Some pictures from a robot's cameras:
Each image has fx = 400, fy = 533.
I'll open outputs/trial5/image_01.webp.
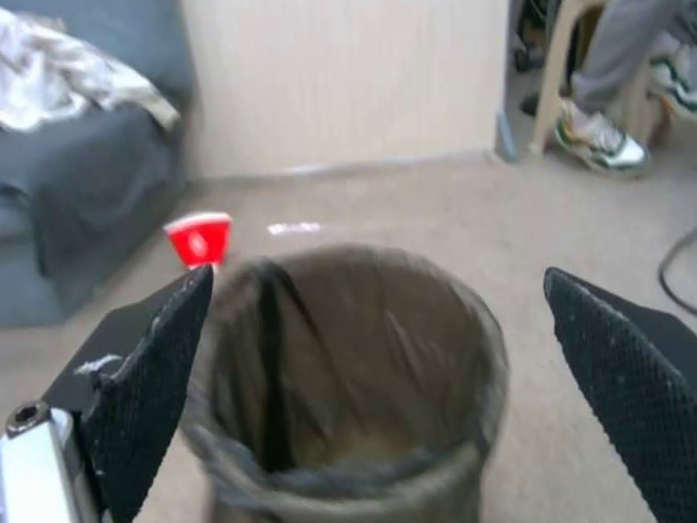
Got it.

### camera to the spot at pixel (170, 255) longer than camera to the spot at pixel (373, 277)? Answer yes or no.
yes

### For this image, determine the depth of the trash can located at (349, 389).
approx. 46.7 cm

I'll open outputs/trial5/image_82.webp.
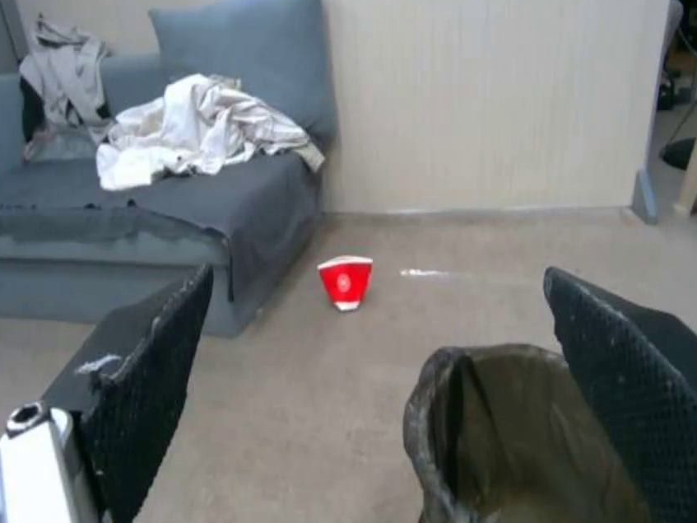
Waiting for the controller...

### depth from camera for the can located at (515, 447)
approx. 55.3 cm

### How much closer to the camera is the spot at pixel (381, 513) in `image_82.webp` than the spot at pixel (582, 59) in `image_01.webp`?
66.5 cm

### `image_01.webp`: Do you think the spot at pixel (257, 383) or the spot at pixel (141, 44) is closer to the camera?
the spot at pixel (257, 383)

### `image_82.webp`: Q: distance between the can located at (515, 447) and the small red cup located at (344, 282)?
approx. 62.6 cm

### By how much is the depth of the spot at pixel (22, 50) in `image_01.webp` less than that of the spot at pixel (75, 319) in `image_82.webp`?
18.4 cm

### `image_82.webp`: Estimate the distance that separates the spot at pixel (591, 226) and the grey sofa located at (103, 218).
approx. 151.1 cm

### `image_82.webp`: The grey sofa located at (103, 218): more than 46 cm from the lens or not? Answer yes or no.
yes

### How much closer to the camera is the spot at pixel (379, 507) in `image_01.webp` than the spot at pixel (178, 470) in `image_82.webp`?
51.7 cm

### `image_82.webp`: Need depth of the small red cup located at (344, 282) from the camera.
approx. 111.2 cm

